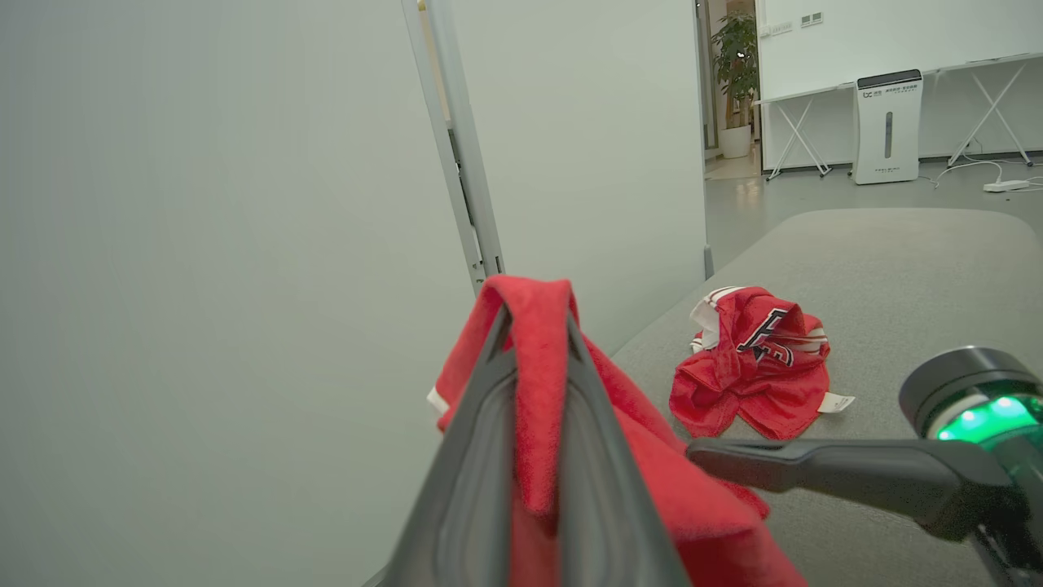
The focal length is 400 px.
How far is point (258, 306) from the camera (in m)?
0.484
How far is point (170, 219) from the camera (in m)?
0.416
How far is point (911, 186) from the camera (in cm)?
227.2
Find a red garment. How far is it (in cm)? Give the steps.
Position in the image: (754, 376)
Edges: (748, 422), (753, 287)
Apparent size = sqrt((753 - 748)^2 + (422 - 287)^2) = 135 px
True size ≈ 14.7 cm
Distance from the camera = focal length * true size / apparent size = 400 * 14.7 / 135 = 43.6 cm
